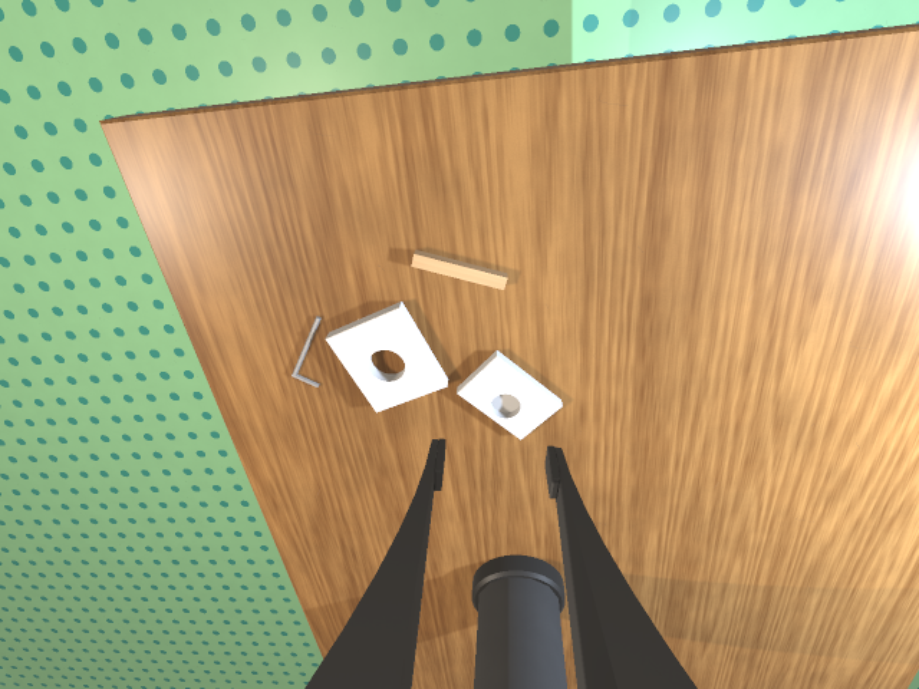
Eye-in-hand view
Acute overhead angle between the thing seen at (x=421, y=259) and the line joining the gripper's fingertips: 11°
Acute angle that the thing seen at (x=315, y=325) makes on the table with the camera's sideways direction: 63°
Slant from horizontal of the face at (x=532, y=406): 0°
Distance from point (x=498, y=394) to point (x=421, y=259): 120mm
